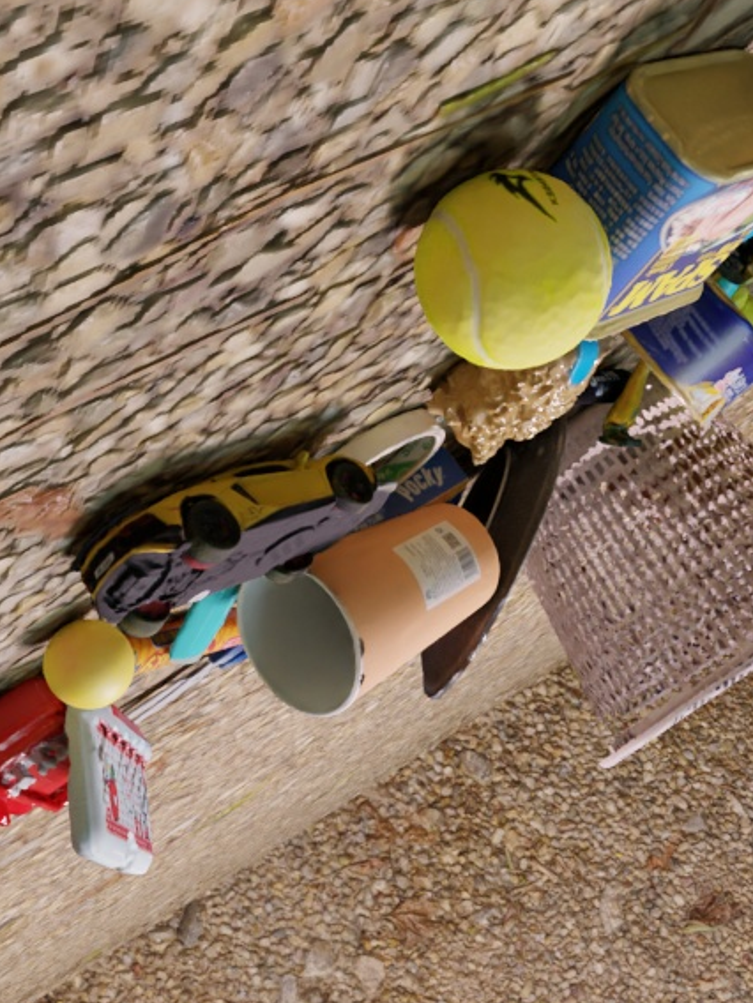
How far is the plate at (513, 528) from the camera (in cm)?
90.9
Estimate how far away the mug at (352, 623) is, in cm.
79.3
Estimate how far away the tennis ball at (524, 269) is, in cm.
53.8
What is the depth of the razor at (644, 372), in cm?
90.5
